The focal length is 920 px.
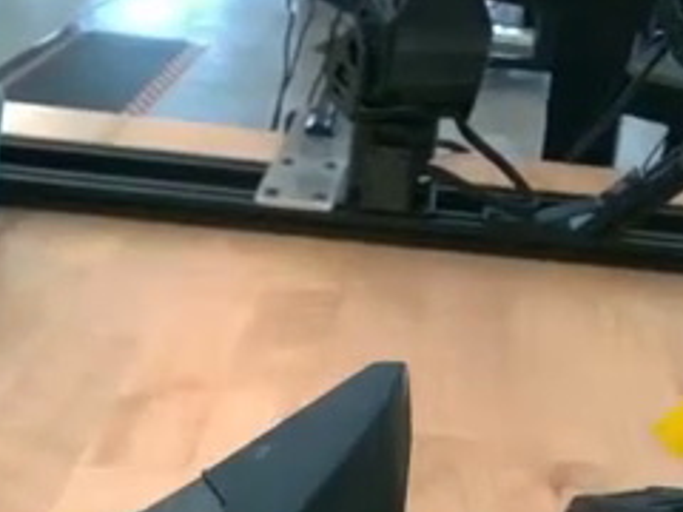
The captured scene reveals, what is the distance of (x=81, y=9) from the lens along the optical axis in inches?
156.31

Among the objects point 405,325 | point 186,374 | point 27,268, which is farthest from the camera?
point 27,268

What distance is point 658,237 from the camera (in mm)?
595

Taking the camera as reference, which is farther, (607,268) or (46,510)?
(607,268)

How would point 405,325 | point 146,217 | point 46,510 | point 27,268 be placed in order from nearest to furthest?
1. point 46,510
2. point 405,325
3. point 27,268
4. point 146,217

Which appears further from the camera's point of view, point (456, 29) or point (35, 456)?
point (456, 29)

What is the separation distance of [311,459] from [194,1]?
437.9 centimetres

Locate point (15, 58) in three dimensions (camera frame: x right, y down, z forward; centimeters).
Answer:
(-108.7, -67.7, 338.7)

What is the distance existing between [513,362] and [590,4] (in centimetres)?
46.1

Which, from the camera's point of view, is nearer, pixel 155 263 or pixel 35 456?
pixel 35 456

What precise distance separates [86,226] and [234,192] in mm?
92

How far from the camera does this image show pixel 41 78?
10.578 feet

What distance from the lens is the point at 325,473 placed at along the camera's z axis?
0.079m

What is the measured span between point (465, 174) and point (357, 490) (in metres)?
0.631

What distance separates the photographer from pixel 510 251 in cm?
59.9

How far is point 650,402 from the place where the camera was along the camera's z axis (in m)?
0.461

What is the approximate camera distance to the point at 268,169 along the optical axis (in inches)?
26.13

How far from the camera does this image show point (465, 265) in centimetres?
58.4

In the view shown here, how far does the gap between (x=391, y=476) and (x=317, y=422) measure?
1.4 cm

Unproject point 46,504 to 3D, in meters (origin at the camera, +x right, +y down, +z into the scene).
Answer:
(-0.115, 0.100, 0.394)

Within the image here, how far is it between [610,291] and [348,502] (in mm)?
509

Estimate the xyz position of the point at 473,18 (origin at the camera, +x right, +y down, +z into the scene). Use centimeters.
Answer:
(8.0, -14.2, 54.5)

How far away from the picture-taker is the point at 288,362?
0.486m
